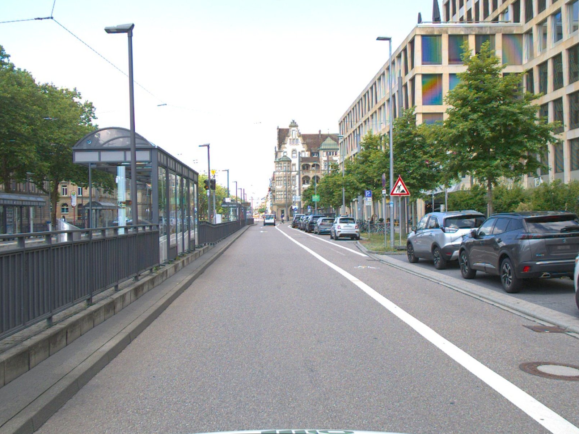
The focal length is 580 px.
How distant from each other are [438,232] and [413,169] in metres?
18.2

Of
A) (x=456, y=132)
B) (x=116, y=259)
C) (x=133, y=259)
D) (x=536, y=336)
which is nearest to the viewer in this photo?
(x=536, y=336)

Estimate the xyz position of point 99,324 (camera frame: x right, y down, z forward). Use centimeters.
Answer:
(-240, 129, 733)

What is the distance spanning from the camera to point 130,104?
11114 mm

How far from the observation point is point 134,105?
11.3 metres

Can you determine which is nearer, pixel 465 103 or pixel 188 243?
pixel 188 243

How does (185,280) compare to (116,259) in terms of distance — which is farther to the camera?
(185,280)

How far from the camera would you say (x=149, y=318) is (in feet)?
26.9

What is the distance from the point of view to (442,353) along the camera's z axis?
6.82m

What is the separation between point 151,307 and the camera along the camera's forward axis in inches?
349

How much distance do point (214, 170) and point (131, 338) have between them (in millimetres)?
24407

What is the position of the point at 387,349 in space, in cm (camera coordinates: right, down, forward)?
(116, 148, 692)

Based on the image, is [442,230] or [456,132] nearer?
[442,230]

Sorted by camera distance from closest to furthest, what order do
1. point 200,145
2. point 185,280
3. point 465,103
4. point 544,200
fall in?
point 185,280
point 465,103
point 200,145
point 544,200

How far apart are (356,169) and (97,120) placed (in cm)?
4247

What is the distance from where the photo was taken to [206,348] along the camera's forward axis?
22.5 feet

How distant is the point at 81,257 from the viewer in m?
7.15

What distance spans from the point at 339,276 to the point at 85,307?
8927 mm

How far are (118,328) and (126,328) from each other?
0.33ft

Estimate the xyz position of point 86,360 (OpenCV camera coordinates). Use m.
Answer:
(-1.98, 1.33, 5.66)

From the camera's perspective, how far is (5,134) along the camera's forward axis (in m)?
47.9

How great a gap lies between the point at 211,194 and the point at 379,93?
54.0 metres

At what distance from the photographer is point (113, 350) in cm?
616
